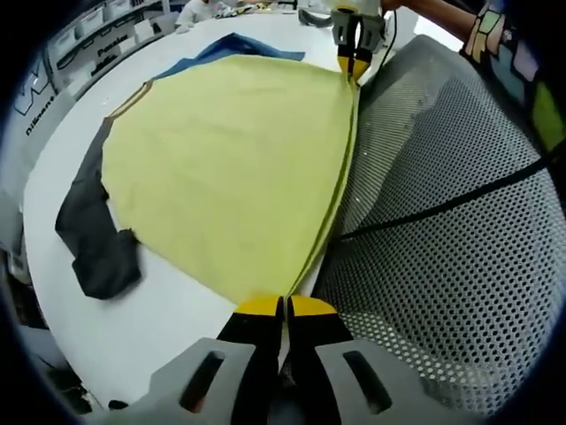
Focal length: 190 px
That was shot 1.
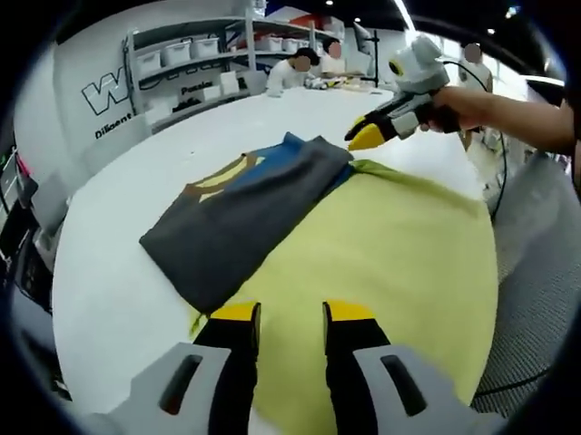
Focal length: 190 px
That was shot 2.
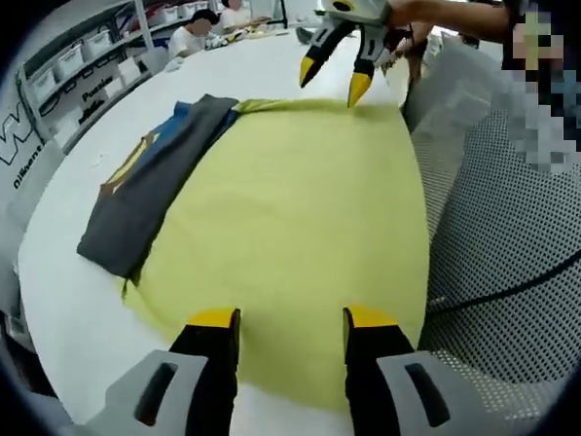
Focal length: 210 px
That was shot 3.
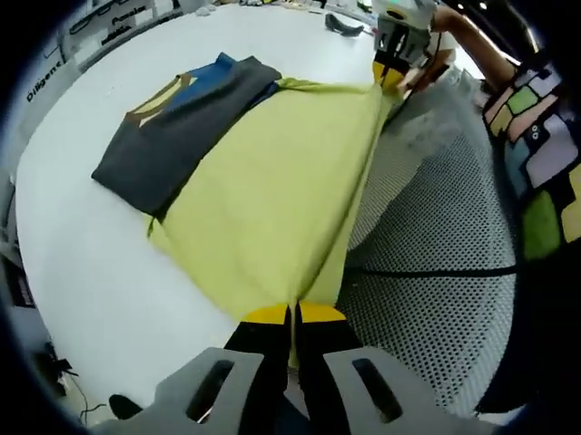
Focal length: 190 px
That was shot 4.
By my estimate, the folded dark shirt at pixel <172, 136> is 19.2 cm from the camera.
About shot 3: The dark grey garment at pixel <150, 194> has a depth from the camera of 20.2 cm.
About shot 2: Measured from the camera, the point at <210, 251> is 17.8 cm away.
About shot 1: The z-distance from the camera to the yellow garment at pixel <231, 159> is 16.7 cm.
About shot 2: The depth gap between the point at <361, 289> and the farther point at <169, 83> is 150.1 cm.
